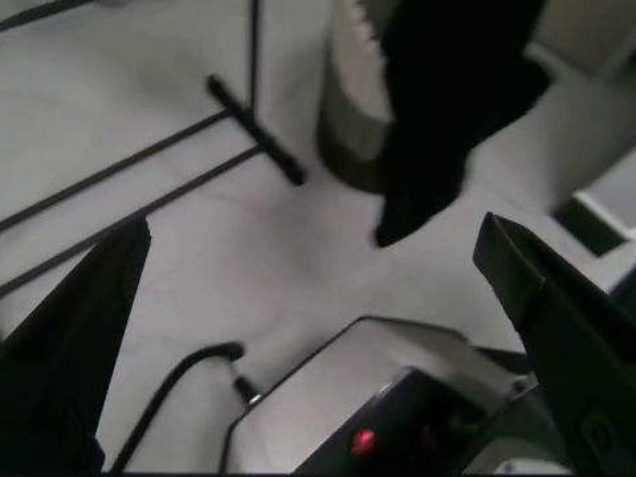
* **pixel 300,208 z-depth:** 39 inches
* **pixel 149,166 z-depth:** 39 inches
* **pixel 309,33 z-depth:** 51 inches
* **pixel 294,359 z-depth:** 32 inches
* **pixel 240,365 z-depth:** 32 inches
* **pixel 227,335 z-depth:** 33 inches
